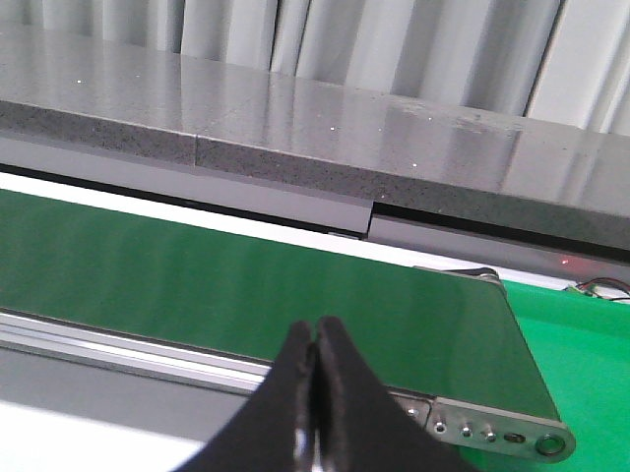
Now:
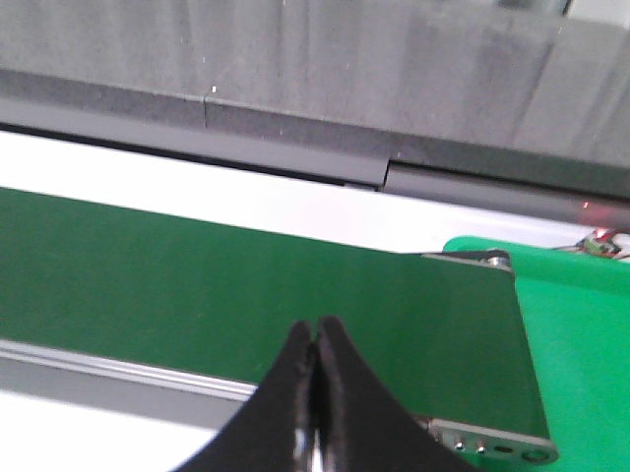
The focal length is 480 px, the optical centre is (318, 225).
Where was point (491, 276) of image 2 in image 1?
[483, 288]
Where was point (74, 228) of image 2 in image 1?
[50, 224]
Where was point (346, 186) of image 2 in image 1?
[330, 233]
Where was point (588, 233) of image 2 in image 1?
[570, 283]
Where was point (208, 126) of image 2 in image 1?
[197, 164]
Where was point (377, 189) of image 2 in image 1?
[361, 238]
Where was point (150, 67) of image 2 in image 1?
[145, 112]
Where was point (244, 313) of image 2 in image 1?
[226, 301]
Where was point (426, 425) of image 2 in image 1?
[428, 405]
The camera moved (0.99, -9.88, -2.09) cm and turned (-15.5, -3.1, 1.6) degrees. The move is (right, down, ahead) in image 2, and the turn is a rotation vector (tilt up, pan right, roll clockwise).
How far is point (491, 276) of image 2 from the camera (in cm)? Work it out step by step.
Same point in image 1: (483, 288)
Lens distortion: small
With the camera's turn undone = (483, 288) rotated by (15.5, 3.1, -1.6) degrees = (513, 152)
Disparity in y = 152 − 276 = -124 px
Pixels from centre = 152 − 225 = -73 px
Depth = (focal length × move down − pixels from centre × move ahead) ÷ disparity = (480 × (-9.88) − (-73) × (-2.09)) ÷ (-124) = (-4742.4 − 152.57) ÷ (-124) = -4894.97 ÷ (-124) = 39.5 cm
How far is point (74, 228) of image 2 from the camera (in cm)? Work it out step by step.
Same point in image 1: (50, 224)
Lens distortion: small
With the camera's turn undone = (50, 224) rotated by (15.5, 3.1, -1.6) degrees = (73, 100)
Disparity in y = 100 − 228 = -128 px
Pixels from centre = 100 − 225 = -125 px
Depth = (focal length × move down − pixels from centre × move ahead) ÷ disparity = (480 × (-9.88) − (-125) × (-2.09)) ÷ (-128) = (-4742.4 − 261.25) ÷ (-128) = -5003.65 ÷ (-128) = 39.1 cm
